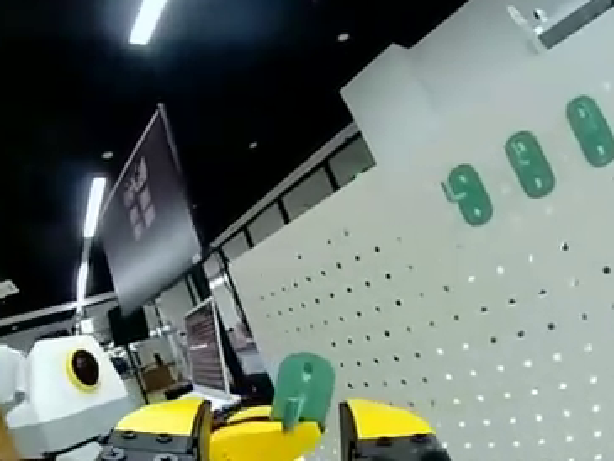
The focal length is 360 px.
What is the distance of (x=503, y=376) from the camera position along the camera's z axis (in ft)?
0.778

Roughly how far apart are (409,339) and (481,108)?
20.3cm

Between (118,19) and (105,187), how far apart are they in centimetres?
189.8

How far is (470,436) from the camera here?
26.2 cm

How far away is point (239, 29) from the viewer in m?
2.138

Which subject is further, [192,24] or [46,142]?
[46,142]

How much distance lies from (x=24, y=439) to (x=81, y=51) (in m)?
2.285

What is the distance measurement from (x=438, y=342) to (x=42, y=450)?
296mm

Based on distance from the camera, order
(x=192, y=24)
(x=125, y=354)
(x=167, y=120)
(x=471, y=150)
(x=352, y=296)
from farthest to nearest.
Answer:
(x=125, y=354)
(x=192, y=24)
(x=167, y=120)
(x=352, y=296)
(x=471, y=150)

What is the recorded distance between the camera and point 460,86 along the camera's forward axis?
2.483m

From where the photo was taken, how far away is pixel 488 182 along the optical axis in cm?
22.9

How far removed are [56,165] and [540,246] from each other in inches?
127.39

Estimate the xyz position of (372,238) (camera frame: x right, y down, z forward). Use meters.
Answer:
(0.059, 0.007, 0.317)

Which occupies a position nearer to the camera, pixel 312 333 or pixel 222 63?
pixel 312 333

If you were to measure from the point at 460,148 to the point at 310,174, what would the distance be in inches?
165.68

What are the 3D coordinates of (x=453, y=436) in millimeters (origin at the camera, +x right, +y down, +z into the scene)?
(144, 192, 276)

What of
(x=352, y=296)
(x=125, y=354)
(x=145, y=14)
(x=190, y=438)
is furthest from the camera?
(x=125, y=354)

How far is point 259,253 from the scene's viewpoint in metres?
0.452

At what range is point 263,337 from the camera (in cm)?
48.4

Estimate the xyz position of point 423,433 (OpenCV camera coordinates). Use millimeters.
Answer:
(33, 55, 83)

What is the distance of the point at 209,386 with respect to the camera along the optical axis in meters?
0.843

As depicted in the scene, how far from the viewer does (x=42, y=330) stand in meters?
4.700

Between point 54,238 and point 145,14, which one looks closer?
point 145,14
